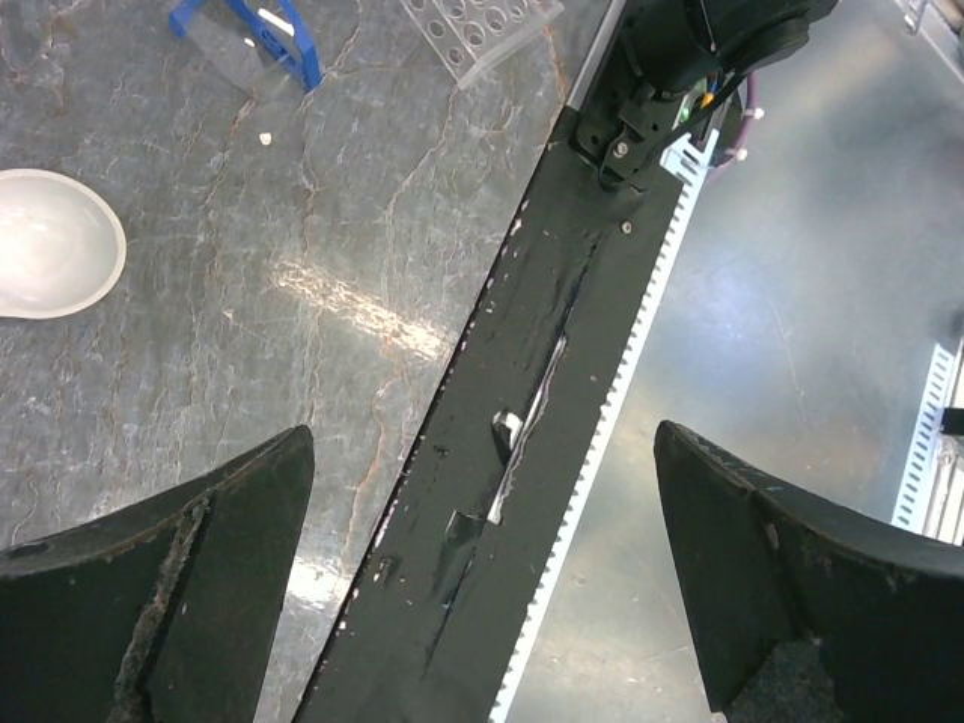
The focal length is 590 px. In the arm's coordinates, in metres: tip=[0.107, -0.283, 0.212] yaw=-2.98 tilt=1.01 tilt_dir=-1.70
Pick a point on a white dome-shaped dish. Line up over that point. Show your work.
White dome-shaped dish: at (62, 237)
Where the gripper would land: (339, 418)
Offset right in the picture ~ -0.130 m
Offset up in the picture ~ 0.084 m
Picture right, in the arm's axes = (cos(yaw), sin(yaw)) = (cos(-2.98), sin(-2.98)) = (-0.987, -0.161)
Picture up, in the arm's axes = (-sin(yaw), cos(yaw)) = (0.161, -0.987)
Move = offset right * picture right + offset up * picture up = -0.130 * (-0.987, -0.161) + 0.084 * (0.161, -0.987) = (0.142, -0.062) m
New position = tip + move = (0.107, -0.283) + (0.142, -0.062) = (0.249, -0.345) m
Length of the move = sqrt(0.142**2 + (-0.062)**2) = 0.155 m
Lined up to begin with (within 0.02 m)? 0.155 >= 0.02, so no
